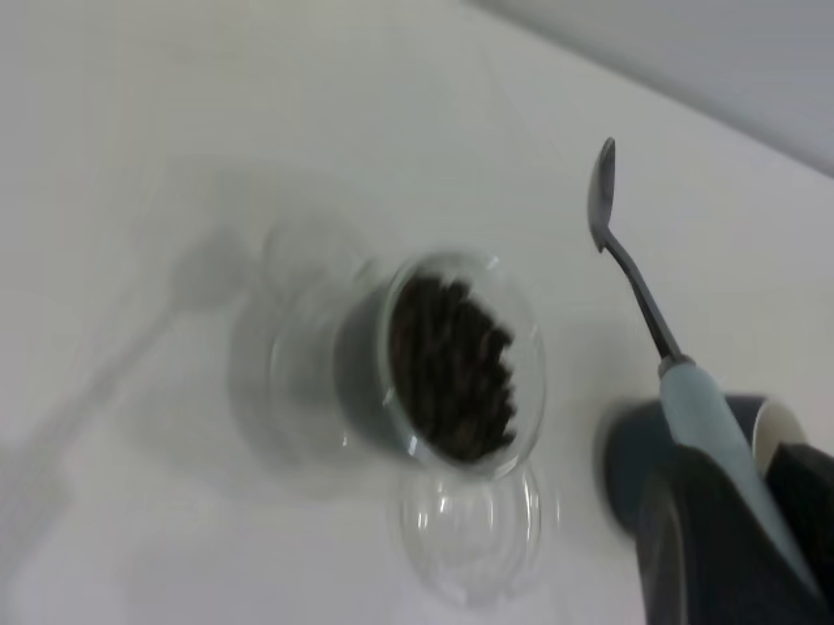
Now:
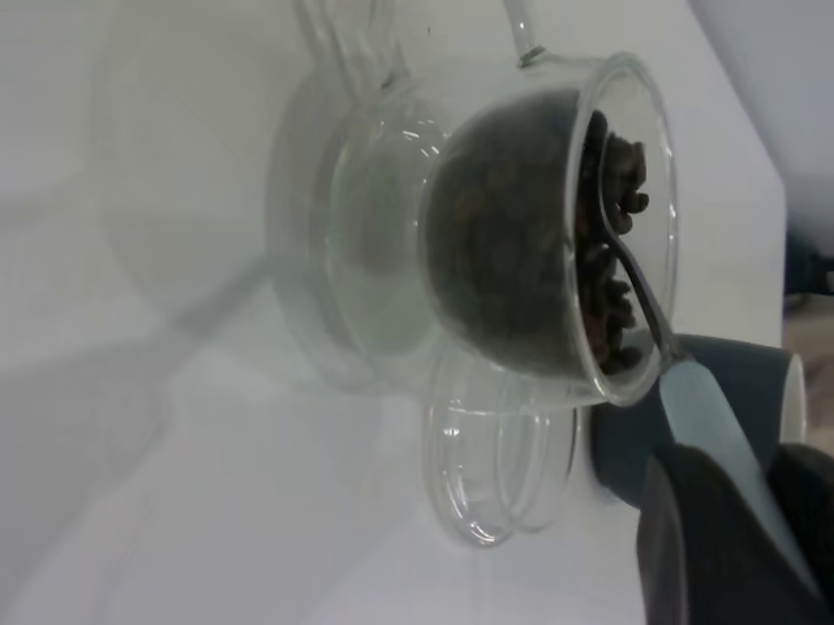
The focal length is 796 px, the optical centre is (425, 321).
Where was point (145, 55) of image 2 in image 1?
[106, 349]
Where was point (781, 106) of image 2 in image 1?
[810, 135]
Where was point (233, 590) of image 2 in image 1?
out of view
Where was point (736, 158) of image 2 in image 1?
[771, 197]
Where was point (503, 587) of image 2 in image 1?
out of view
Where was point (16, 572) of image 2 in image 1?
out of view
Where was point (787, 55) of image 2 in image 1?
[787, 96]
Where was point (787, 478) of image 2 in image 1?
on the gripper
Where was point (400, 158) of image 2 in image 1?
[329, 342]
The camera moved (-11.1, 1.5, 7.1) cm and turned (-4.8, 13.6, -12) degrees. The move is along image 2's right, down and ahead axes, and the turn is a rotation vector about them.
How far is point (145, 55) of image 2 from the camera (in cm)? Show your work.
Match in image 1: (106, 349)
Lens distortion: small
Corrected for the turn = (106, 349) rotated by (4.8, -13.6, 12) degrees = (-133, 183)
Shift in x = -133 - 145 = -278 px
Pixels from centre = -133 - 425 = -558 px
Depth = (focal length · move right - pixels from centre · move ahead) / shift = (796 · (-11.1) - (-558) · 7.1) / (-278) = (-8835.6 - (-3961.8)) / (-278) = -4873.8 / (-278) = 17.5 cm
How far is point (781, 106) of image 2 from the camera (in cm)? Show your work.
Match in image 1: (810, 135)
Lens distortion: small
Corrected for the turn = (810, 135) rotated by (4.8, -13.6, 12) degrees = (637, 143)
Shift in x = 637 - 781 = -144 px
Pixels from centre = 637 - 425 = 212 px
Depth = (focal length · move right - pixels from centre · move ahead) / shift = (796 · (-11.1) - 212 · 7.1) / (-144) = (-8835.6 - 1505.2) / (-144) = -10340.8 / (-144) = 71.8 cm
